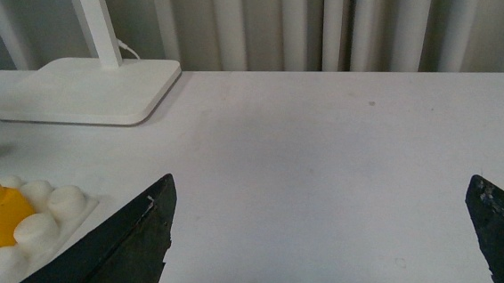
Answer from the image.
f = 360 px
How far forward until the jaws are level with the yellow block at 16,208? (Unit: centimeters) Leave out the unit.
11.8

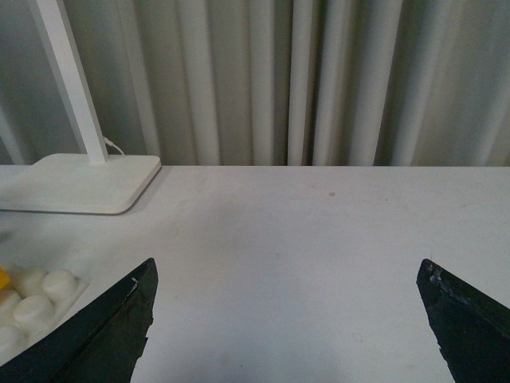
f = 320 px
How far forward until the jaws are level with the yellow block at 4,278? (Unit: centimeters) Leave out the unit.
11.8

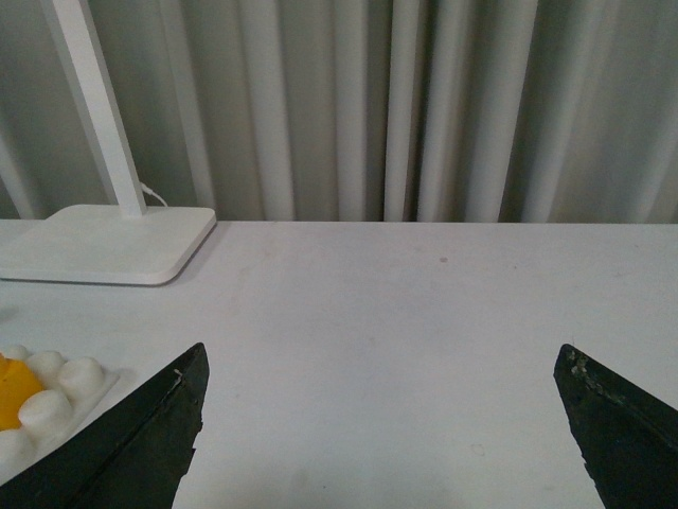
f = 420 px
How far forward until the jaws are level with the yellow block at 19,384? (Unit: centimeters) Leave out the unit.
11.8

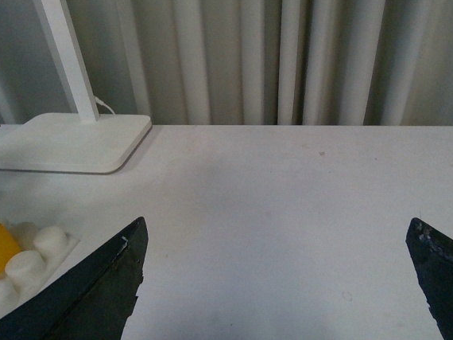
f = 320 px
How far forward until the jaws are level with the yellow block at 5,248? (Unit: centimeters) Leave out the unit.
11.8

